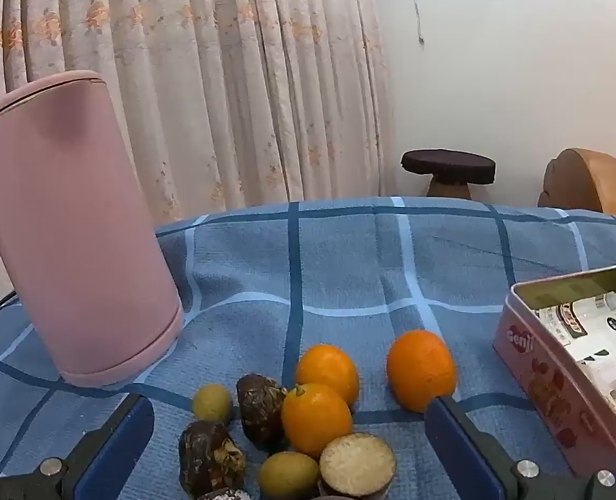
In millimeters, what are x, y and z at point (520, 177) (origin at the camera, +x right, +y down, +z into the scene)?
(1584, -605, 2044)

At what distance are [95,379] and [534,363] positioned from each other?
0.313 meters

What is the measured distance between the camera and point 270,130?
127.8 centimetres

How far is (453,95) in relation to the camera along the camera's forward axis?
2.085 metres

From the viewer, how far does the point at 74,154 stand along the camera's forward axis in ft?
0.539

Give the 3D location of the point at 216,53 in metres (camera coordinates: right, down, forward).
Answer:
(-0.324, -0.762, 1.050)

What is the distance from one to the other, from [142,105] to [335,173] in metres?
1.201

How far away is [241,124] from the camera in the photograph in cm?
125.3

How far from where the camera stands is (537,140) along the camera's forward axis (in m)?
1.851

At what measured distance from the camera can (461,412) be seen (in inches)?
3.22

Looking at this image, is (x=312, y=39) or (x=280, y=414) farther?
(x=312, y=39)

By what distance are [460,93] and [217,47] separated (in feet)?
5.939

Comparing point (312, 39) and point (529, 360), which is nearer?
point (529, 360)

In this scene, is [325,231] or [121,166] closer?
[121,166]

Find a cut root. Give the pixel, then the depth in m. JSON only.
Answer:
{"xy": [358, 462], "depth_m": 0.116}

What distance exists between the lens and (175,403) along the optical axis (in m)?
0.178

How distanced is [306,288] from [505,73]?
2.450 metres

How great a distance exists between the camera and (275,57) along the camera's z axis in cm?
126.4
